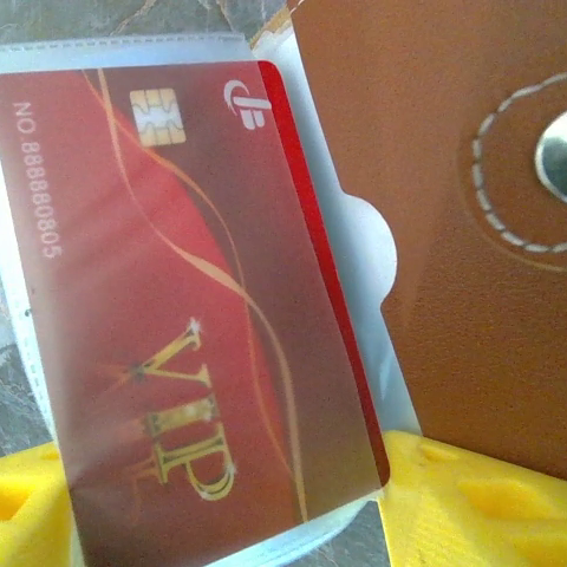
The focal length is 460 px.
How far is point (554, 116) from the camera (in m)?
0.07
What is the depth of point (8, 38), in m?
0.19
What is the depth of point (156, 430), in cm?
7.2
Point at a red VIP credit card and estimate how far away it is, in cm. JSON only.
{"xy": [215, 419], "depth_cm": 7.5}
